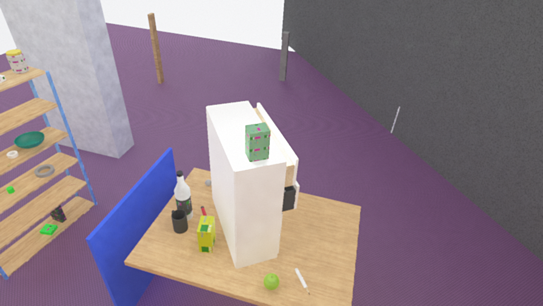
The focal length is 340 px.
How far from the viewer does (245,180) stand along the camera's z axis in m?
1.24

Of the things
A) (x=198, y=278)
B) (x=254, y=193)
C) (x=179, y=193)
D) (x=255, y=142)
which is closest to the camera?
(x=255, y=142)

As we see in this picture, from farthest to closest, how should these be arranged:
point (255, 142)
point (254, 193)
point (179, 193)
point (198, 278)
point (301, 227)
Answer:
point (301, 227)
point (179, 193)
point (198, 278)
point (254, 193)
point (255, 142)

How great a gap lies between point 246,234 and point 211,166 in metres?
0.44

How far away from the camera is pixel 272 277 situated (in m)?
1.46

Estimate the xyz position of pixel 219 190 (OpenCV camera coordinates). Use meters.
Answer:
(-0.252, 0.179, 1.615)

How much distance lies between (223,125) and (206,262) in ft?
2.13

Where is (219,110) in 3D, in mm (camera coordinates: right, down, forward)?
(-239, -194, 1533)

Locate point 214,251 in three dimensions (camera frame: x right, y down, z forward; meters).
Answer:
(-0.273, 0.474, 1.620)

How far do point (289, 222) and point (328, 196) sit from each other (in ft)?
3.85

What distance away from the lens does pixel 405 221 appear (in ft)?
8.89

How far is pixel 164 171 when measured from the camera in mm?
2047

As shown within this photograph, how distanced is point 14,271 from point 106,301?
67.9cm

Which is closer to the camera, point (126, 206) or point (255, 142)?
point (255, 142)

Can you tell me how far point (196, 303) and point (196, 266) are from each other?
0.68 metres

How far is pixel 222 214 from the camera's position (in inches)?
64.46

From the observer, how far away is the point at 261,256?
5.126 ft

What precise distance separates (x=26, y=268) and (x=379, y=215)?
8.382 ft

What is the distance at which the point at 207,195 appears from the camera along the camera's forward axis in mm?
1921

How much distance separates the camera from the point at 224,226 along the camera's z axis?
5.425 ft

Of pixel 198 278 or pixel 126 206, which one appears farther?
pixel 126 206

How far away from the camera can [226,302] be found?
6.873 feet
